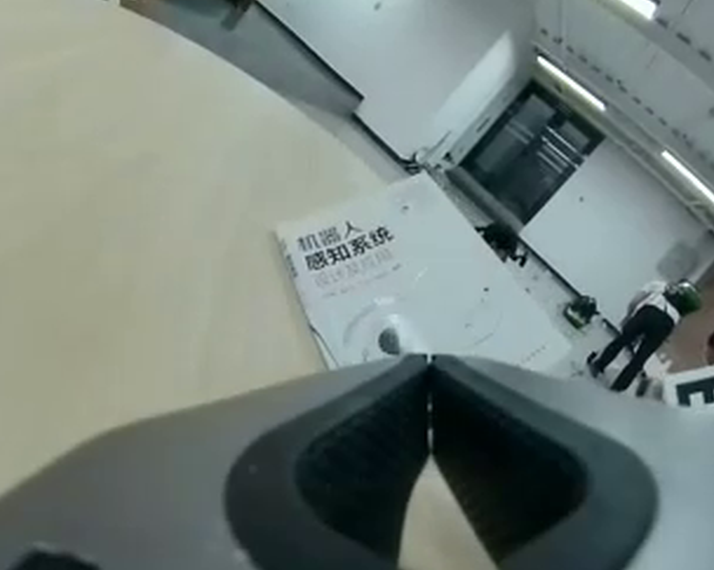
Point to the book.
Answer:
(379, 285)

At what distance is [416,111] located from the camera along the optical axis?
417.8 cm

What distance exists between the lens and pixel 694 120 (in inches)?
100.44

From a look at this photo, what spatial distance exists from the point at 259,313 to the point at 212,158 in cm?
22.5

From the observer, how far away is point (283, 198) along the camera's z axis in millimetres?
456

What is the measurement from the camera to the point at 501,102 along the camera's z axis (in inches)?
175.64

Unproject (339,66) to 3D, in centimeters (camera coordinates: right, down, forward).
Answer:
(-36.4, -307.9, 446.0)

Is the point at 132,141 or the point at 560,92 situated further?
the point at 560,92

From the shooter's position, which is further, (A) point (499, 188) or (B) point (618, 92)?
(A) point (499, 188)

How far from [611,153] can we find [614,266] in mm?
1773

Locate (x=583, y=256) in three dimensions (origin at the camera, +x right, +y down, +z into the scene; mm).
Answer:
(3444, -279, 4765)

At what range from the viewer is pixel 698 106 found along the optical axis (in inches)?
88.53

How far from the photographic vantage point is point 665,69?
220.4 centimetres

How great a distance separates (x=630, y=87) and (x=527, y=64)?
1.63 meters

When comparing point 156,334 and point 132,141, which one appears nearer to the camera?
point 156,334

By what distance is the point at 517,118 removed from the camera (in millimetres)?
4454

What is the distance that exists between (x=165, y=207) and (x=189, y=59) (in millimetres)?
441

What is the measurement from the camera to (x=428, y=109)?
409.3 cm
